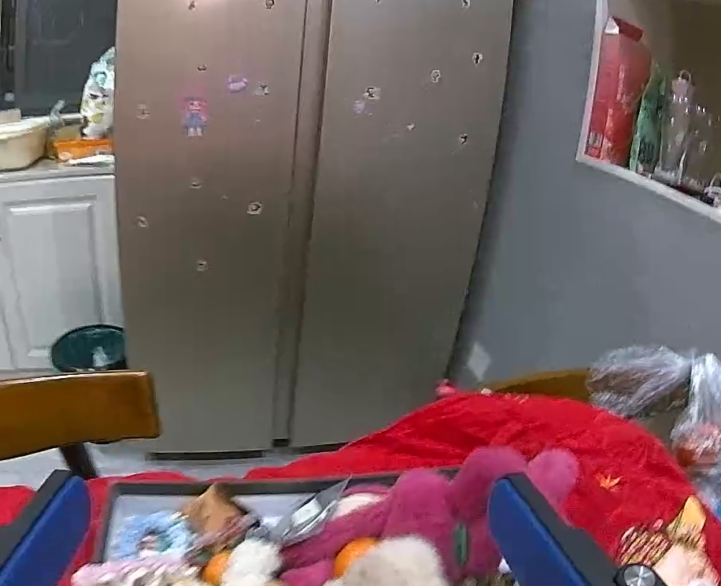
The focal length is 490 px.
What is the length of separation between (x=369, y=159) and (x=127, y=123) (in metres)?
0.529

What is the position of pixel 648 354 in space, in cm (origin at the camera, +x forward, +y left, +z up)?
(59.4, -41.1, -7.7)

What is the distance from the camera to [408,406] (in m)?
1.426

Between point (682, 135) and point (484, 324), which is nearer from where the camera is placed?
point (682, 135)

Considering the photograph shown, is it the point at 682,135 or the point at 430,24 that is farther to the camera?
the point at 430,24

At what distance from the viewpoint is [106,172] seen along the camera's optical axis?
124.3cm

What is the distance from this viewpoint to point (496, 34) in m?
1.026

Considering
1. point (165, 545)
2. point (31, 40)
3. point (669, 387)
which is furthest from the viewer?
point (31, 40)

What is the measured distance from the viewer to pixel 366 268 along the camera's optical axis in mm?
1180

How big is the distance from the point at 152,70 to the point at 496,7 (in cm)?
80.0

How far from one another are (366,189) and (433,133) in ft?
0.691

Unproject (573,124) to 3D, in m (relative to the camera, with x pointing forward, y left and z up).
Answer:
(0.977, -0.491, 0.383)

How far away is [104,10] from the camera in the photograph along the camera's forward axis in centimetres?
136.7

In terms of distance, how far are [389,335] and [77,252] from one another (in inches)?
38.11

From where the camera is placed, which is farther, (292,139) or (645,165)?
(292,139)

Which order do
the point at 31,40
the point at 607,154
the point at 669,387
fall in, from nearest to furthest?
the point at 669,387
the point at 607,154
the point at 31,40

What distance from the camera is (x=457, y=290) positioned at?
1.298 meters

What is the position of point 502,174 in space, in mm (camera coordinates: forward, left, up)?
(1221, -381, 314)

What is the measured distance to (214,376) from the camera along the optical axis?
1.187 meters

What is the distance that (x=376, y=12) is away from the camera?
92.2 centimetres

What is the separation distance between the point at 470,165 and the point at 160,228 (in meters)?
0.749

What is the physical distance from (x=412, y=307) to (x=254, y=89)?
67.2cm

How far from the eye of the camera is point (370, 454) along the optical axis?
0.415 m
